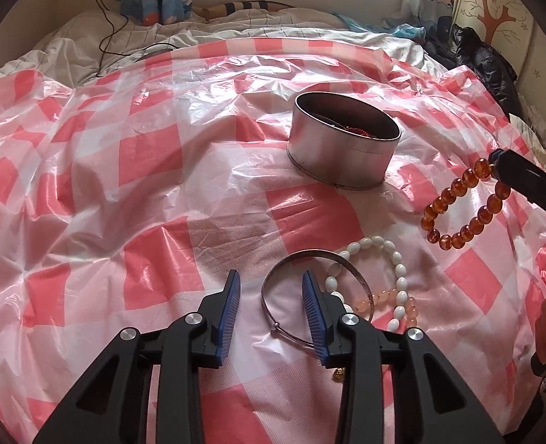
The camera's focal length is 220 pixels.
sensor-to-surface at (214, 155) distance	17 cm.
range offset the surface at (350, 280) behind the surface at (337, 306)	4 cm.
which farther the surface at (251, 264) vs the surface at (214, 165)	The surface at (214, 165).
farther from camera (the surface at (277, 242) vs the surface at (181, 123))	The surface at (181, 123).
